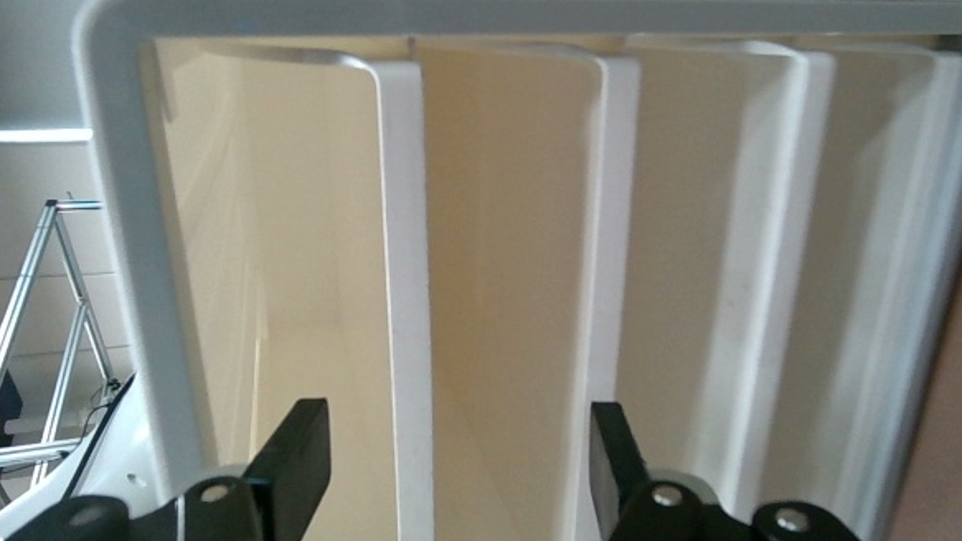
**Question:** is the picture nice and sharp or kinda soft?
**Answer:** kinda soft and grainy

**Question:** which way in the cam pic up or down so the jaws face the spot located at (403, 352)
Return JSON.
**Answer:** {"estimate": "up"}

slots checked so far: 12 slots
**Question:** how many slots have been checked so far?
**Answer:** 12 slots

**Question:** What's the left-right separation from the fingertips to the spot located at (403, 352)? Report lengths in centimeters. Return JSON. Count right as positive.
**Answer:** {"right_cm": -1.8}

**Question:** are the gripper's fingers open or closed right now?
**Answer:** open

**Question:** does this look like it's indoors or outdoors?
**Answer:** indoors

